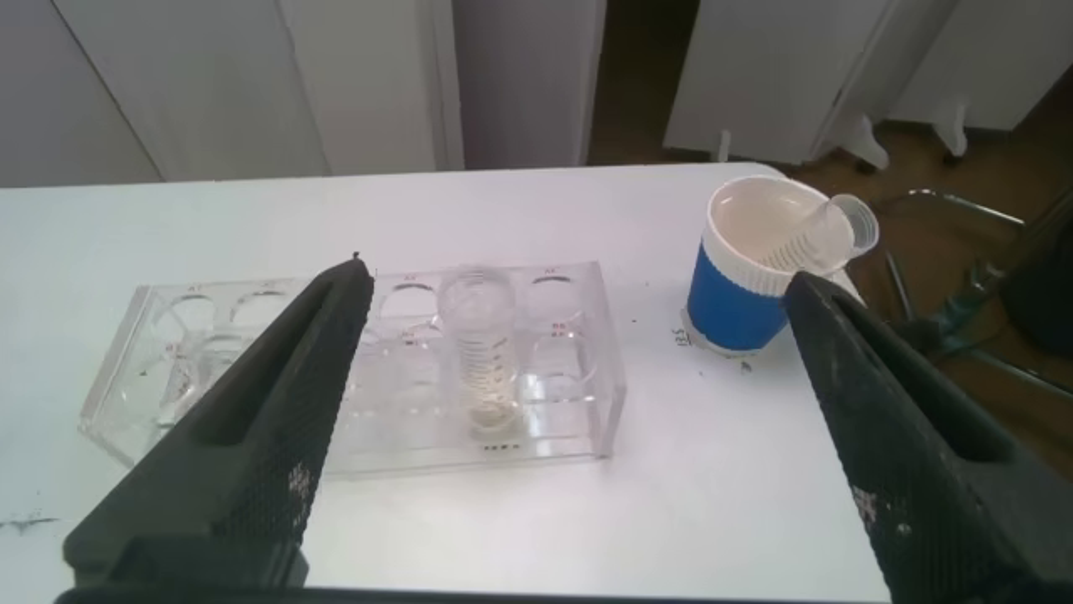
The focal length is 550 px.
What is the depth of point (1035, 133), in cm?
167.2
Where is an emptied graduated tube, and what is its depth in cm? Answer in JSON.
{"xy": [475, 302], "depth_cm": 21.4}
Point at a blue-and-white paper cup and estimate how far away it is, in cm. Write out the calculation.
Pixel: (735, 316)
Opposite edges: (718, 352), (776, 176)
Size in pixels = √((776 − 718)² + (352 − 176)²) = 185 px
Physical size ≈ 10.7 cm
Depth = focal length × physical size / size in pixels = 550 × 10.7 / 185 = 31.8 cm
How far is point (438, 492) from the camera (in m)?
0.282
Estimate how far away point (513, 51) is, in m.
1.002
